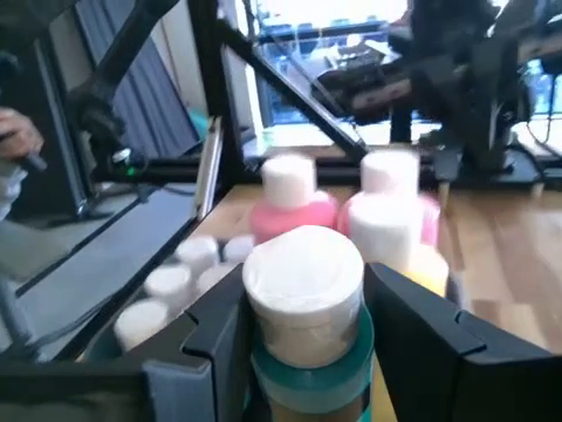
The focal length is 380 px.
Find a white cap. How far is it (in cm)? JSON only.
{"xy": [288, 170], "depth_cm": 19.9}
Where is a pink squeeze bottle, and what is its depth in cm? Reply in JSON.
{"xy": [296, 205], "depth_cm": 20.5}
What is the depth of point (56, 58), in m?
2.083
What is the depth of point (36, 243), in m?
0.647
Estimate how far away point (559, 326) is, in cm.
28.9
